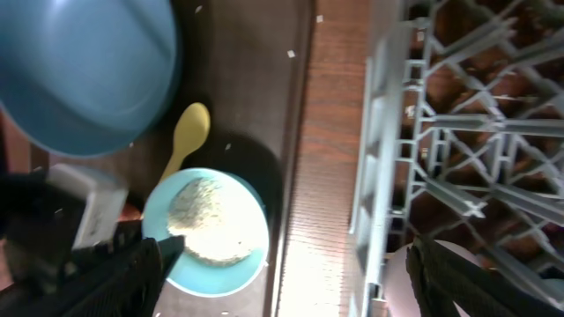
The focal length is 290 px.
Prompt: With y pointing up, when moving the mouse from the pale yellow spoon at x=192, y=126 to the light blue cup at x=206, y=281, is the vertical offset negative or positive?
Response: negative

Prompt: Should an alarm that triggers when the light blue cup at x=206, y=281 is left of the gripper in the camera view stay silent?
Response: no

